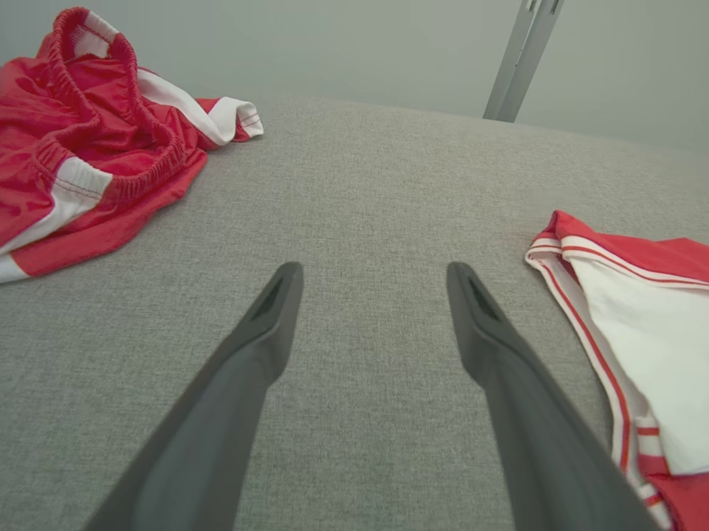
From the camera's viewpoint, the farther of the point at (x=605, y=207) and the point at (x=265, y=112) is the point at (x=265, y=112).
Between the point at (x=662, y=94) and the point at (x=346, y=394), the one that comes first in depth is the point at (x=346, y=394).
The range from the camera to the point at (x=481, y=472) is 0.16 metres.
